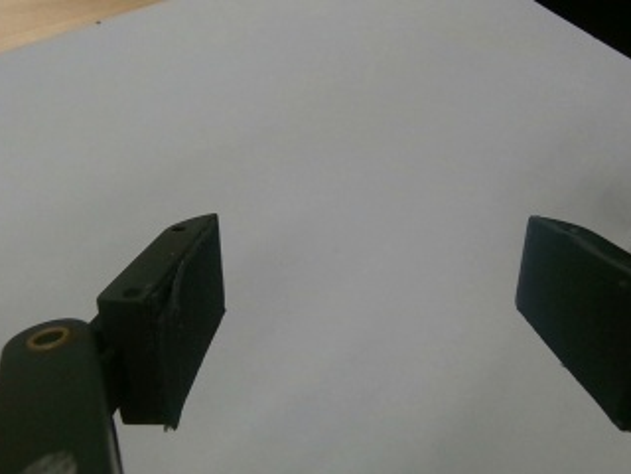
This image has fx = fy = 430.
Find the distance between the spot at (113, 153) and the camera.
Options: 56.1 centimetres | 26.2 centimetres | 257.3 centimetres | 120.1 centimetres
26.2 centimetres
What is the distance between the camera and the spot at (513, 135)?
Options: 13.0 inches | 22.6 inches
13.0 inches
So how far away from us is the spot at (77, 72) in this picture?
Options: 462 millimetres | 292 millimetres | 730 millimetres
292 millimetres
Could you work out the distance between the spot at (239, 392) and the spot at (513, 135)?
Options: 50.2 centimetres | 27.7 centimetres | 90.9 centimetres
27.7 centimetres
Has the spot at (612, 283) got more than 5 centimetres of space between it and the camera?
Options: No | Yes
Yes
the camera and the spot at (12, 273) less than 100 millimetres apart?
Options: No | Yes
No
